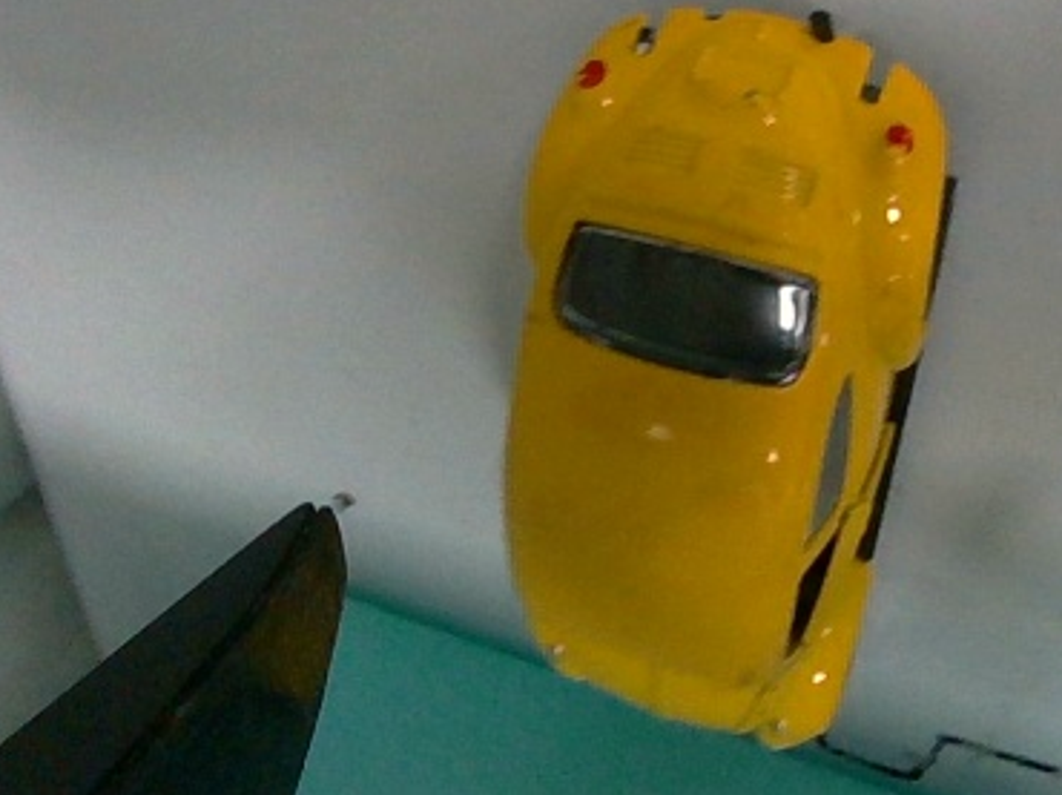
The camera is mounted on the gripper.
est. length of the yellow beetle toy (cm):
7.6
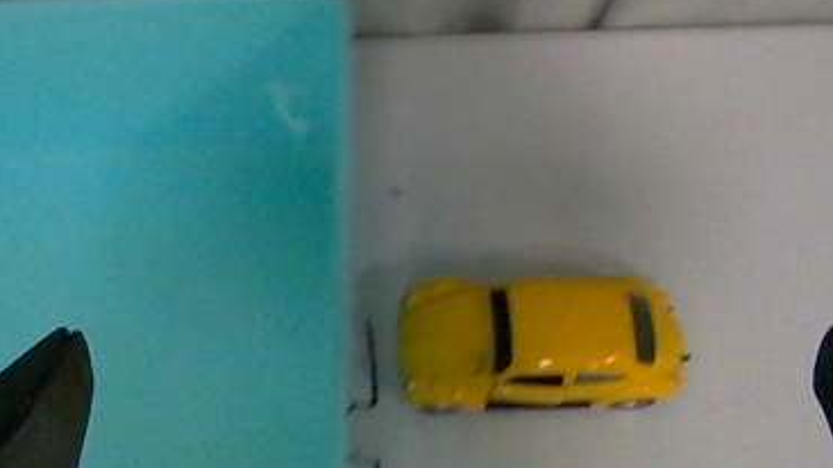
est. length of the toy (cm):
10.2
